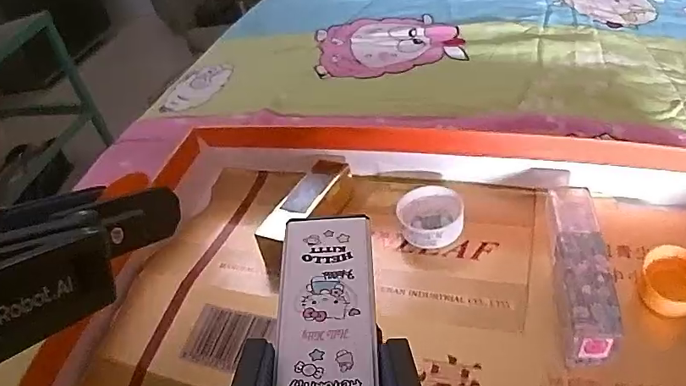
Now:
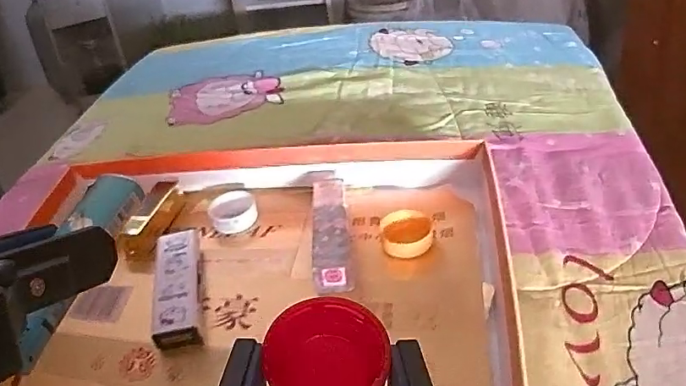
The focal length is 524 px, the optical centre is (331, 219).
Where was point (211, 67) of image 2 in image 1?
[359, 6]
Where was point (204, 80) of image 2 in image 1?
[356, 22]
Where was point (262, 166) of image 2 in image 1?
[465, 154]
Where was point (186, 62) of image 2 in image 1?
out of view
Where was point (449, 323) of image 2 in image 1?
out of view
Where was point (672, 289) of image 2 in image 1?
out of view
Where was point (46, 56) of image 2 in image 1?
out of view
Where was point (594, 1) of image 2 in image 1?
out of view
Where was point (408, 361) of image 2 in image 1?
on the gripper
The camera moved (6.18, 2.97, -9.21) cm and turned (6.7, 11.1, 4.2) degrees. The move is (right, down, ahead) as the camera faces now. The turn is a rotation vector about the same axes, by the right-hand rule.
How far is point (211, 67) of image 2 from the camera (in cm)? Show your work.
Match in image 1: (359, 6)
Lens distortion: too large to triangulate
Estimated depth ≈ 56.2 cm
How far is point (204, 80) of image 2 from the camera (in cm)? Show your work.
Match in image 1: (356, 22)
Lens distortion: too large to triangulate
Estimated depth ≈ 53.0 cm
